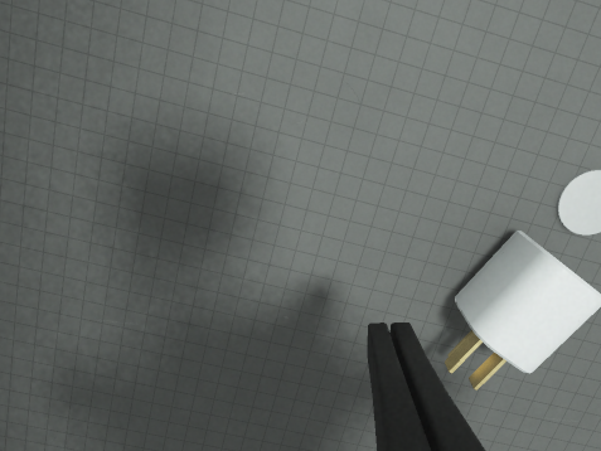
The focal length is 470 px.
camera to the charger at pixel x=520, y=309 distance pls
15.4 cm

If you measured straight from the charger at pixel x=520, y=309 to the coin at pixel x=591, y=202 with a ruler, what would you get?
5.7 cm

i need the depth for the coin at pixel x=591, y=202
17.5 cm

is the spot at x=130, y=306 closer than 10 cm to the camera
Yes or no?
no

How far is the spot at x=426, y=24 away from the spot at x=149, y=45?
9.5 cm

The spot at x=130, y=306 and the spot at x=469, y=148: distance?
14.7 cm

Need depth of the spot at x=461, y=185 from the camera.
17.7 cm

